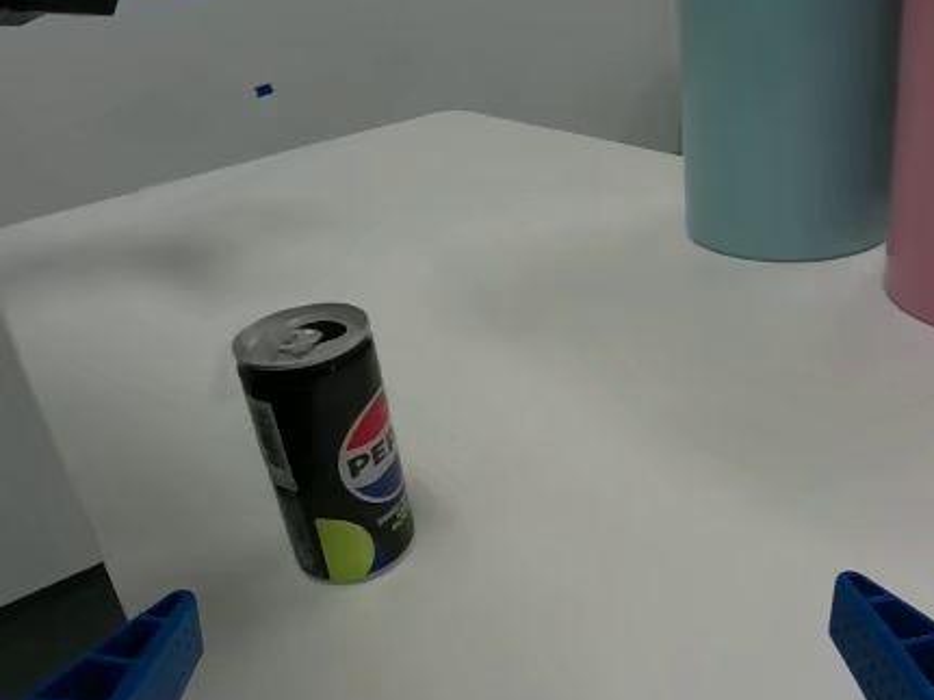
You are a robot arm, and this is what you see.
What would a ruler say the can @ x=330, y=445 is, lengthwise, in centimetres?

11cm

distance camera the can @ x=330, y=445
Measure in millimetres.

316mm

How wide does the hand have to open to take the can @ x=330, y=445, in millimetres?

50mm

